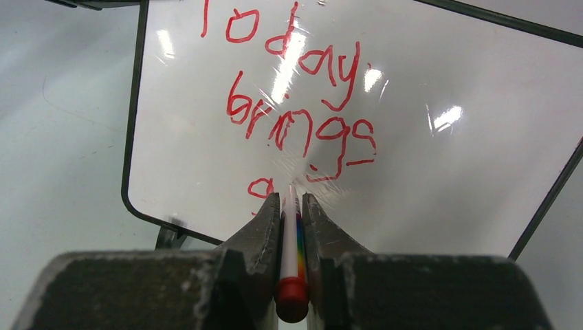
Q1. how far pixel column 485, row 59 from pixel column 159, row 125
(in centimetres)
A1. approx 22.1 cm

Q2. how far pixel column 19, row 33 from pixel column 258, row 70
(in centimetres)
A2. approx 36.7 cm

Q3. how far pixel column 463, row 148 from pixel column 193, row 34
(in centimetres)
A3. approx 19.3 cm

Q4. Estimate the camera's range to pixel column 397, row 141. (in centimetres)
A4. 19.6 cm or so.

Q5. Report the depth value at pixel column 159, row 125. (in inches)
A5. The depth is 8.6 in.

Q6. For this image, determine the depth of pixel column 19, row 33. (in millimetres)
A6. Approximately 360 mm.

